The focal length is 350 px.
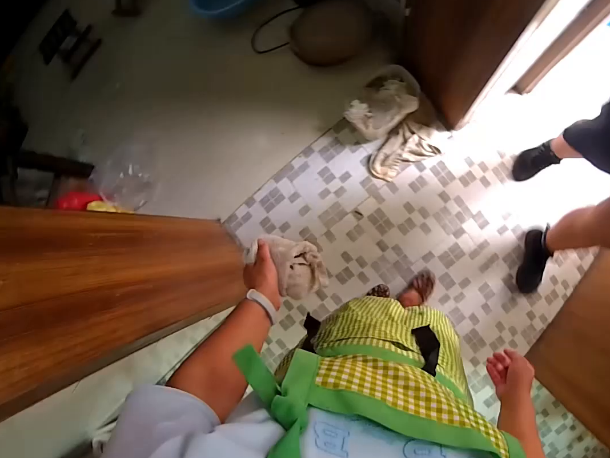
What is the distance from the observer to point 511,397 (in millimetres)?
451

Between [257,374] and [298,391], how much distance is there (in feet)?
0.16

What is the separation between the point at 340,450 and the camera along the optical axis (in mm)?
201

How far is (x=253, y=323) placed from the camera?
0.48 metres

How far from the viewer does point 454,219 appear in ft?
4.11

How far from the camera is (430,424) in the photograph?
0.22 m

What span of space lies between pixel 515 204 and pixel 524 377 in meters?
0.95

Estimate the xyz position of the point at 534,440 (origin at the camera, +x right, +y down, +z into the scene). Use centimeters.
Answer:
(30.9, 30.5, 35.4)

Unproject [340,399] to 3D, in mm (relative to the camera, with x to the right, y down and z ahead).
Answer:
(21, 124, 236)

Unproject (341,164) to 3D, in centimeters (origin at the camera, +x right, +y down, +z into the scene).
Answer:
(13.6, -24.7, 133.9)

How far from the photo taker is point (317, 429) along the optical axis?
210 millimetres

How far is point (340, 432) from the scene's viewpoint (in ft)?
0.70

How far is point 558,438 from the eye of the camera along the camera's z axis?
1111mm

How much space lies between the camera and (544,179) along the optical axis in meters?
1.13

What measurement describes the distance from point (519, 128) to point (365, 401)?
1.36 metres
